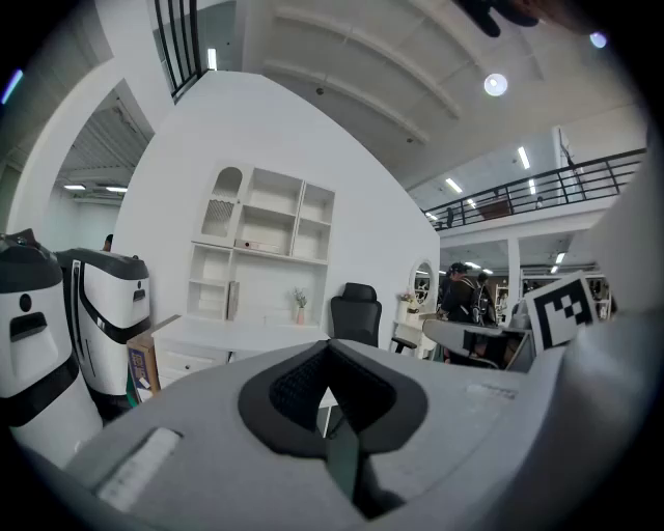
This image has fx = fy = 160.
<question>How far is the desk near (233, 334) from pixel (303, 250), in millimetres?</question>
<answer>882mm.</answer>
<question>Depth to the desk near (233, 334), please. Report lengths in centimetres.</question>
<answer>77.6cm.</answer>
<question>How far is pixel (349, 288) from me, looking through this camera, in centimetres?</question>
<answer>146.1cm.</answer>
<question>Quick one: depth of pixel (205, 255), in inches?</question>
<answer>42.0in.</answer>
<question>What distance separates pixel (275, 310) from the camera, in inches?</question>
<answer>50.5in.</answer>
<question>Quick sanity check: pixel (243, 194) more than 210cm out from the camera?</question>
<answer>No.</answer>
